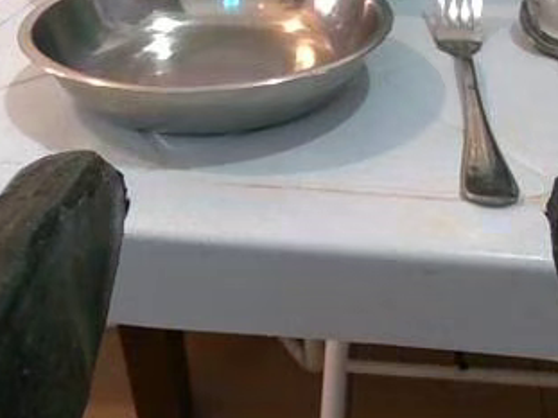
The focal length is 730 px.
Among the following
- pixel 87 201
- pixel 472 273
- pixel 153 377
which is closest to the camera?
pixel 87 201

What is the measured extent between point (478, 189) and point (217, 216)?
3.37 inches

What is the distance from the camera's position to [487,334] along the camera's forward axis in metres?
0.22

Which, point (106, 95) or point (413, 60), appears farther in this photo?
point (413, 60)

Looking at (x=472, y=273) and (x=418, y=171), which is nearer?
(x=472, y=273)

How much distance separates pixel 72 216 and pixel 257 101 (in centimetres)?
18.3

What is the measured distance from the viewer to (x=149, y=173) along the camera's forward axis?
0.846 feet

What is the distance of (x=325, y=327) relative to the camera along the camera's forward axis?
23.0 cm

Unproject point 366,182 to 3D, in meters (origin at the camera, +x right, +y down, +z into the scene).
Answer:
(0.030, -0.009, 0.250)

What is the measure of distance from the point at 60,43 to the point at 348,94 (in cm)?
13.0

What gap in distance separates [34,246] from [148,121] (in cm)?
20.5

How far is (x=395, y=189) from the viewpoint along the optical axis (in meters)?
0.25

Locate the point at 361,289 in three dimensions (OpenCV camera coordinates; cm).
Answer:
(2.5, 2.4, 22.1)

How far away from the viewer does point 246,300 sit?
0.23 metres

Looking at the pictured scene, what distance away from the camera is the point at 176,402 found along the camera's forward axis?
989mm

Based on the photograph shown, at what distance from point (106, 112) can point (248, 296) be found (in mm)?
101

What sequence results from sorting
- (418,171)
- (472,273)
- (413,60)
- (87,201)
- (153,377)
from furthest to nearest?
(153,377), (413,60), (418,171), (472,273), (87,201)

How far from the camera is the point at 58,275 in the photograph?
7.6 cm

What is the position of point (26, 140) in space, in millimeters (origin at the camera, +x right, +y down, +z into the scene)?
(-98, -27, 283)

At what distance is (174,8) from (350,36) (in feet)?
0.32

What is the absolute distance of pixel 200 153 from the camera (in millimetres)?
270

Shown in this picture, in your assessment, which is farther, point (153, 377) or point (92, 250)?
point (153, 377)

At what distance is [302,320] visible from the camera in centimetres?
23.0
